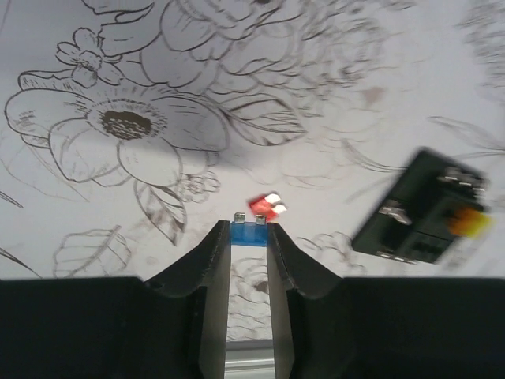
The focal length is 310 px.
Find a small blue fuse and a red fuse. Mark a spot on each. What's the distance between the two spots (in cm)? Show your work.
Small blue fuse: pixel (248, 232), depth ≈ 14.3 cm
Red fuse: pixel (267, 208), depth ≈ 19.5 cm
Difference in the image plane ≈ 1.3 cm
Depth difference = 19.5 - 14.3 = 5.2 cm
Distance = sqrt(difference in the image plane^2 + depth difference^2) = sqrt(1.3^2 + 5.2^2) = 5.4 cm
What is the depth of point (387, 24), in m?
0.149
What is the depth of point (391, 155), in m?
0.194
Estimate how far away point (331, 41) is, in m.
0.148
